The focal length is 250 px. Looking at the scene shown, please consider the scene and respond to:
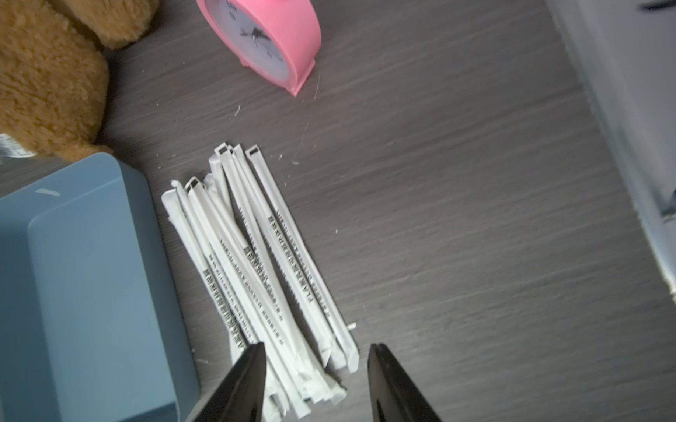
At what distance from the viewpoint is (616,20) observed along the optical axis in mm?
245

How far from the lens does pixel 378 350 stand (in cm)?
8.8

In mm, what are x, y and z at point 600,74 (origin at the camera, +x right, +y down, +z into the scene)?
(240, -116, 242)

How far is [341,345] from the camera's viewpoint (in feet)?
0.769

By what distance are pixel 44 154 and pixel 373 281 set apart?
342 mm

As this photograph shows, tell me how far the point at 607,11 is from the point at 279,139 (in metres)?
0.329

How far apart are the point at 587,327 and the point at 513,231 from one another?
0.304ft

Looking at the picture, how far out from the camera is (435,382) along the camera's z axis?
0.750 feet

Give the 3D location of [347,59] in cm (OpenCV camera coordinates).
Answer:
(1.0, -15.0, 26.5)

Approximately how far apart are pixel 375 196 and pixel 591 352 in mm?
218

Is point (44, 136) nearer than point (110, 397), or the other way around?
point (44, 136)

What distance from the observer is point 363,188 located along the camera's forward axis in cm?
25.1

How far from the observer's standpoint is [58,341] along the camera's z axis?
0.843 feet

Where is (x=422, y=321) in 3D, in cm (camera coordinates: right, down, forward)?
(7.8, 9.6, 23.5)

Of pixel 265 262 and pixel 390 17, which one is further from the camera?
pixel 390 17

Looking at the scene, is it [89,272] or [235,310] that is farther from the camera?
[89,272]

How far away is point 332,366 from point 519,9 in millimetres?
372

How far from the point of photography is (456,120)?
0.249 m

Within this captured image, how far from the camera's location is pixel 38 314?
10.12 inches

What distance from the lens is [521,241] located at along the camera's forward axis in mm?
234

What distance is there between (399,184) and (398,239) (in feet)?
0.165
